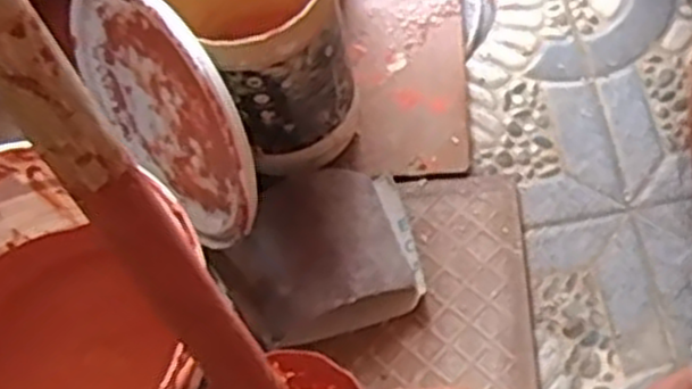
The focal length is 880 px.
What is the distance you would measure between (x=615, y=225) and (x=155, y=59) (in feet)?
1.030

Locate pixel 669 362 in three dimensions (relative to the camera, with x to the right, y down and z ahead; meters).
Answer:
(0.203, 0.105, 0.533)

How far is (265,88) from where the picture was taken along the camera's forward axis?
53.3 cm

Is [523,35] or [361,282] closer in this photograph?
[361,282]

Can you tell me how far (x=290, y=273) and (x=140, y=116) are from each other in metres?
0.145

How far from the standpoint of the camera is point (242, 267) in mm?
585

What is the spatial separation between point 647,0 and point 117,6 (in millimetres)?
387

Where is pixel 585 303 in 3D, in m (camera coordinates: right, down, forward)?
(0.157, 0.071, 0.562)

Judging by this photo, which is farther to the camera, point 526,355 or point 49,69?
point 526,355

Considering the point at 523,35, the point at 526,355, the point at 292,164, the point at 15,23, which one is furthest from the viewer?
the point at 523,35

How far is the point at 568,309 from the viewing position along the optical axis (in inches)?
22.11

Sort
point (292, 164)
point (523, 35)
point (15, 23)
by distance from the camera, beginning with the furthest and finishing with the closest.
1. point (523, 35)
2. point (292, 164)
3. point (15, 23)

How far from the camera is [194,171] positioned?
1.884 ft

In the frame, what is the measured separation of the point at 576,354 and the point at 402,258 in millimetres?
127

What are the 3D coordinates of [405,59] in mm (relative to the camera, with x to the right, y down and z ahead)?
(45, -100, 658)

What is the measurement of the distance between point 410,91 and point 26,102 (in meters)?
0.418

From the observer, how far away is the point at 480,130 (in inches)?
24.73

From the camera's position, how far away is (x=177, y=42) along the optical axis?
488 mm

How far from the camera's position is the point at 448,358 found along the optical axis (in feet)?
1.807

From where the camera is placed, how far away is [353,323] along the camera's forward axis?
558 millimetres

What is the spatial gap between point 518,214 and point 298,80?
6.90 inches

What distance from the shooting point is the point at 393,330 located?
0.563 meters

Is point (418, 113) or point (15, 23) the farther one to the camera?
point (418, 113)
